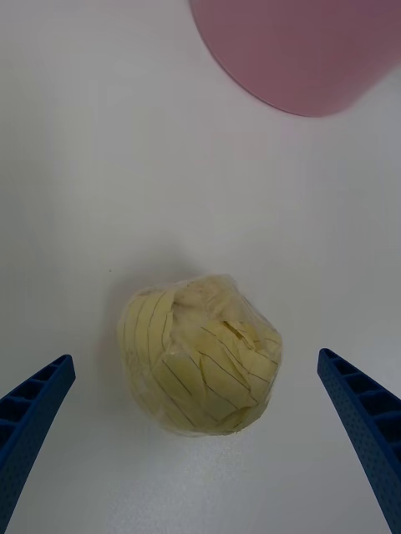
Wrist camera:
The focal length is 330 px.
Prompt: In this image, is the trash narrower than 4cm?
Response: No.

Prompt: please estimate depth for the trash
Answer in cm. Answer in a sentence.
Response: The camera is 10.9cm from the trash.

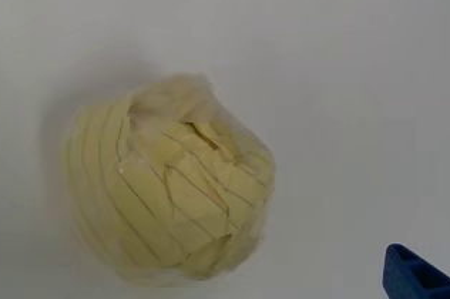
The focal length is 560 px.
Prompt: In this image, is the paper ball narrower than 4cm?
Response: No.

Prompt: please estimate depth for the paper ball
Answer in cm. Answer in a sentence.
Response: The camera is 15.2cm from the paper ball.

